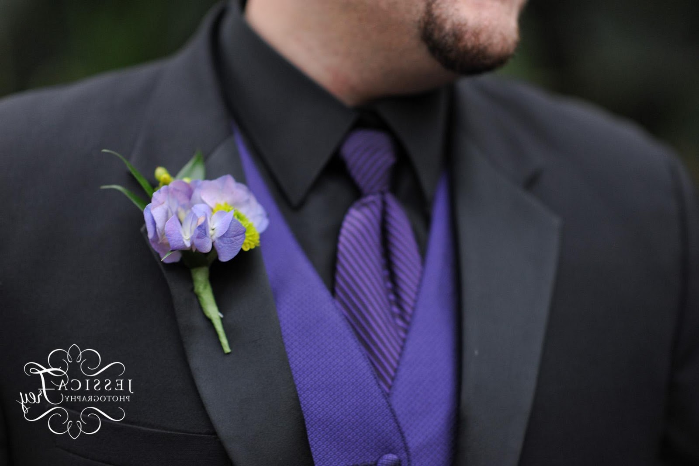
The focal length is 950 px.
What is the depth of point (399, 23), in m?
0.650
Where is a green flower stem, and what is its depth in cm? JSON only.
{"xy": [209, 302], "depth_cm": 58.5}
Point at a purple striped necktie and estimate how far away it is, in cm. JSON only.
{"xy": [377, 254], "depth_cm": 65.4}
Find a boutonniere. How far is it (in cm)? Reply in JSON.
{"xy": [198, 224], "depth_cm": 56.2}
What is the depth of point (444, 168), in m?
0.730
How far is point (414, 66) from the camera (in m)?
0.670
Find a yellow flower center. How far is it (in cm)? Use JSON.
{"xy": [245, 223], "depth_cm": 58.7}
